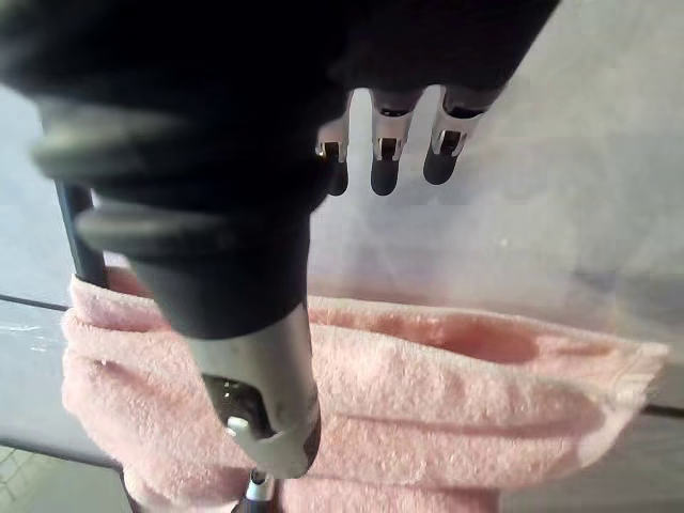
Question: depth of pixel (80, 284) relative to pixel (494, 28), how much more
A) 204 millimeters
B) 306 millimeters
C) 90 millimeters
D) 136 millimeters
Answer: D)

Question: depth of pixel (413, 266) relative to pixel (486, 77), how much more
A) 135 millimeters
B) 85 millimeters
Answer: A)

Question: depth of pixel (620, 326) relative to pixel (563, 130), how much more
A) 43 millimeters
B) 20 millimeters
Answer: A)

